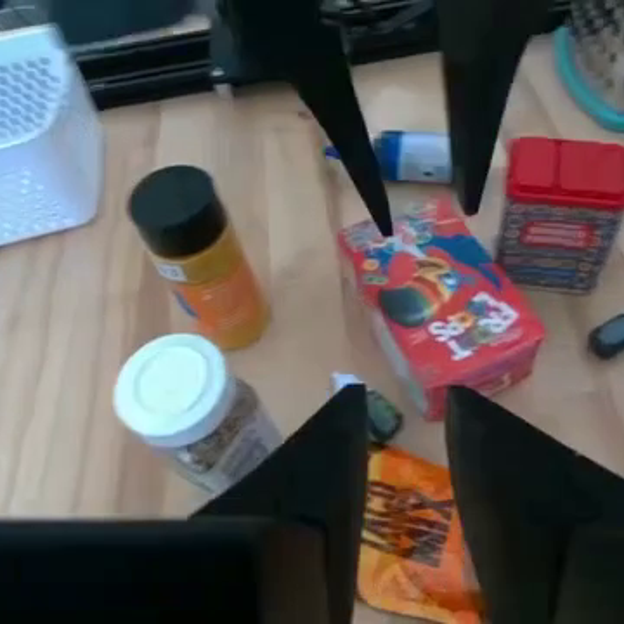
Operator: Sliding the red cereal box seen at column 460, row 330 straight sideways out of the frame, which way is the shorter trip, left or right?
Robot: right
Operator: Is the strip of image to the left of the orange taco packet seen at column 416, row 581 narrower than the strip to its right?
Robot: no
